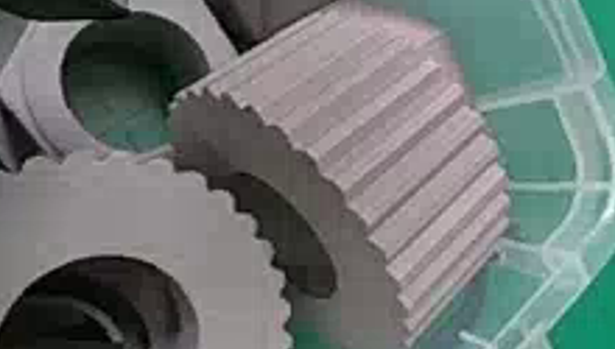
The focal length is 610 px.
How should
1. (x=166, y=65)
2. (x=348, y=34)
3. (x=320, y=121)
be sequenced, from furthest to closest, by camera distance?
(x=166, y=65), (x=348, y=34), (x=320, y=121)

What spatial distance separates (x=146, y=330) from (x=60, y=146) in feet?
0.226

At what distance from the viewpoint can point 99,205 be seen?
0.166m

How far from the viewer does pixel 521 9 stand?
20.1 cm

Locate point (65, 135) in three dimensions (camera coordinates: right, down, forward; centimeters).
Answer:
(-8.0, -1.3, 21.5)

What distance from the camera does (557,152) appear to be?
0.218 metres

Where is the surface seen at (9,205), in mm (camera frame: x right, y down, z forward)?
(-72, 8, 159)

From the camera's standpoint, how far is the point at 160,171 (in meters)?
0.171

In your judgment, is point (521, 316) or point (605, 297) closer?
point (521, 316)

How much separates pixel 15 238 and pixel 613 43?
1.306 ft

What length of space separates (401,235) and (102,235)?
0.079 meters

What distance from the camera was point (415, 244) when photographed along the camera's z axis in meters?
0.167

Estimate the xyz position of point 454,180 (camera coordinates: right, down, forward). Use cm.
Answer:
(4.4, 0.2, 17.5)

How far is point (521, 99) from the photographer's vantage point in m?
0.223

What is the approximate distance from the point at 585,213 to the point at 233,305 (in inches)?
4.90

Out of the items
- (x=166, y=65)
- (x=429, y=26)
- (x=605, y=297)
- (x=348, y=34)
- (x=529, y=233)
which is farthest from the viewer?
(x=605, y=297)

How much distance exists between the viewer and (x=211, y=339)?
0.566 feet

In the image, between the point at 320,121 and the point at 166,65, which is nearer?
the point at 320,121

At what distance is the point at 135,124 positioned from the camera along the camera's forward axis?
27.7cm

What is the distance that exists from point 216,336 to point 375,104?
7.9 cm

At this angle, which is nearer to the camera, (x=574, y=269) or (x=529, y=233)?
(x=574, y=269)

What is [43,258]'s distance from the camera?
0.160 meters
